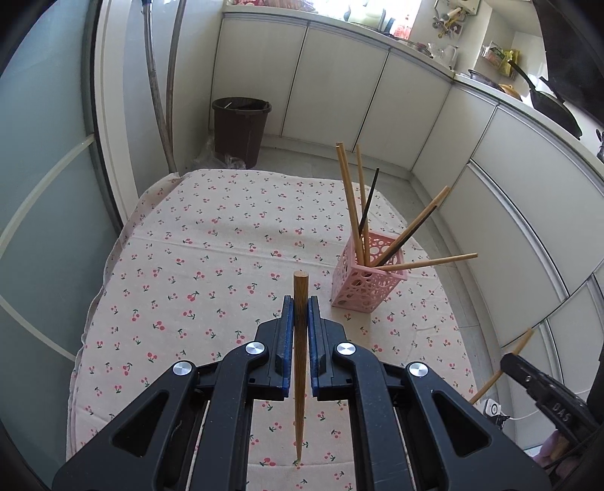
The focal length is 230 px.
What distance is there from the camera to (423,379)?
56 millimetres

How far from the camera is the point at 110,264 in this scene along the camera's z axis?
0.288m

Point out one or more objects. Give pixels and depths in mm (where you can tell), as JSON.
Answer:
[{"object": "pink holder", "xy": [362, 287], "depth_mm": 298}, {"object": "dark bin", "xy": [242, 130], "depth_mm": 834}, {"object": "frosted glass door", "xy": [42, 212]}, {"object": "cherry-print tablecloth", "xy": [211, 242], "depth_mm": 369}, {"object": "brown chopstick", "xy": [300, 363], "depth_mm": 118}]

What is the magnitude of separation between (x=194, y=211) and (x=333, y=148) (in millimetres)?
999

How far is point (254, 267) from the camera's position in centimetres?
35.8

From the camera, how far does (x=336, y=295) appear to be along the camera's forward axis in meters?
0.320

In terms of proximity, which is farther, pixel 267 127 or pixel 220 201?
pixel 267 127

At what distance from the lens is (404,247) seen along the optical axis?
0.471 meters

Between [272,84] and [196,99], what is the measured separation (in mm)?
369

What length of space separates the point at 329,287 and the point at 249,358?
11.80 inches

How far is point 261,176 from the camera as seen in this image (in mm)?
518

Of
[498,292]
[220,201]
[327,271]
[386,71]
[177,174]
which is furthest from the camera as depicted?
[386,71]

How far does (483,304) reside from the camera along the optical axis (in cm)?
68.8

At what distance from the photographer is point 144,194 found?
412 millimetres

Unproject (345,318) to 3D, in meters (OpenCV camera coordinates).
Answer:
(0.065, 0.106, 0.331)

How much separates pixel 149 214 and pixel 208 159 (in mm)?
610

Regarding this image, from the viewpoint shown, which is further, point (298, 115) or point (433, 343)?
point (298, 115)

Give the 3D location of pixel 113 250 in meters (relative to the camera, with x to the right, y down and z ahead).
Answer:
(-0.325, 0.006, 0.306)
